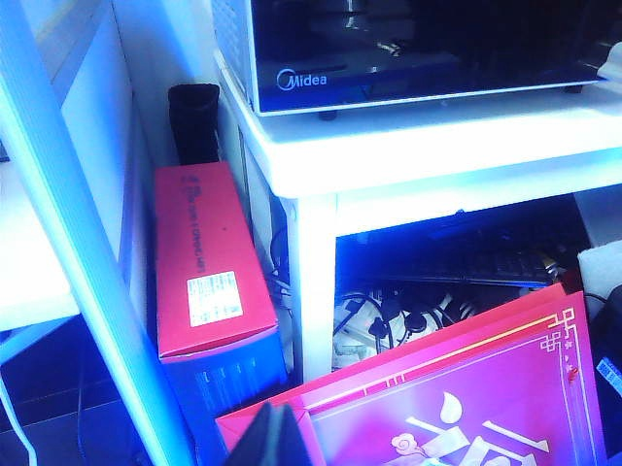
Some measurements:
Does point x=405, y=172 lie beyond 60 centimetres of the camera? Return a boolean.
false
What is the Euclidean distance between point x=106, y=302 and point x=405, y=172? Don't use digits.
twenty-six centimetres
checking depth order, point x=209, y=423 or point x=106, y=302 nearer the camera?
point x=106, y=302
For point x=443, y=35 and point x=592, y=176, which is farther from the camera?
point x=592, y=176
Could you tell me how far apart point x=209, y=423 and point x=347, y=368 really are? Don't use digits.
fifteen centimetres
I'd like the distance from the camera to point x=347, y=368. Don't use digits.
forty-four centimetres
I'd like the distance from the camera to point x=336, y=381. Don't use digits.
forty-four centimetres
